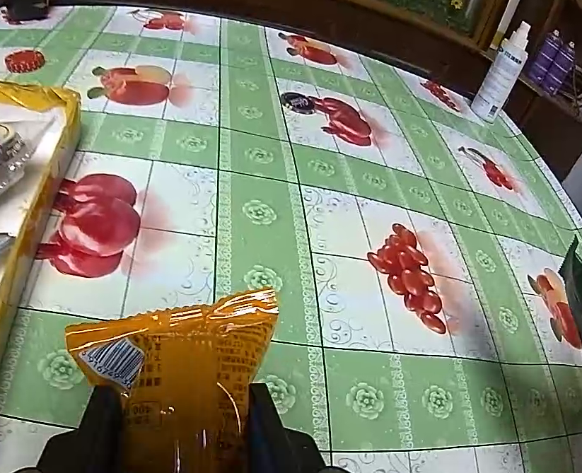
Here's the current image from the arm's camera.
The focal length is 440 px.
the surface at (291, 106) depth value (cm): 41.6
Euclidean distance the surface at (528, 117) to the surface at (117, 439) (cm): 160.0
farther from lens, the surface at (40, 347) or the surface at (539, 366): surface at (539, 366)
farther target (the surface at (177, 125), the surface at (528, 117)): surface at (528, 117)
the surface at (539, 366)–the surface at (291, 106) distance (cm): 31.8
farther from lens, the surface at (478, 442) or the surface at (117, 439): surface at (478, 442)
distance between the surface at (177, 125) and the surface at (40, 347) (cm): 21.7
